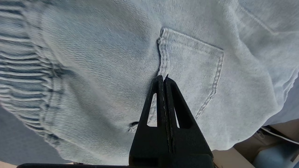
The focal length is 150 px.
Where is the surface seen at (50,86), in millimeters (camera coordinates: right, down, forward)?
(-84, 1, 129)

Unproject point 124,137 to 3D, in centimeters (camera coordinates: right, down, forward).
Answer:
(-3.2, 6.5, 19.1)

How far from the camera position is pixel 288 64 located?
0.282 meters

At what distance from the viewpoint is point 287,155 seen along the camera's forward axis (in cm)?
105.4

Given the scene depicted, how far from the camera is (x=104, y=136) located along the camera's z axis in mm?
166

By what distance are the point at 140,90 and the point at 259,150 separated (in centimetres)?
143.4

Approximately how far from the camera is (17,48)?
10.8 cm

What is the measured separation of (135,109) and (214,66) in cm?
13.8

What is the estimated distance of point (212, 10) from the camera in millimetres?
180

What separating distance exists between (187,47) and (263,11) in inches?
5.17

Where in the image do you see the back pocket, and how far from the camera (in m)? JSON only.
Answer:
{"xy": [191, 67], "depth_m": 0.204}

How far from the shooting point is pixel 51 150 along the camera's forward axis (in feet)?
0.747

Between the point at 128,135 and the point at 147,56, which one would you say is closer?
the point at 147,56

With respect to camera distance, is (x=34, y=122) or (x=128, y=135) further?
(x=128, y=135)

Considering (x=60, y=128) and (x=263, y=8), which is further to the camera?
(x=263, y=8)

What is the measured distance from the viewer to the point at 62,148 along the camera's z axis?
0.491 ft

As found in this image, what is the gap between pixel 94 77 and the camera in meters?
0.127

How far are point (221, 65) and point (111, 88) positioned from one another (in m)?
0.171
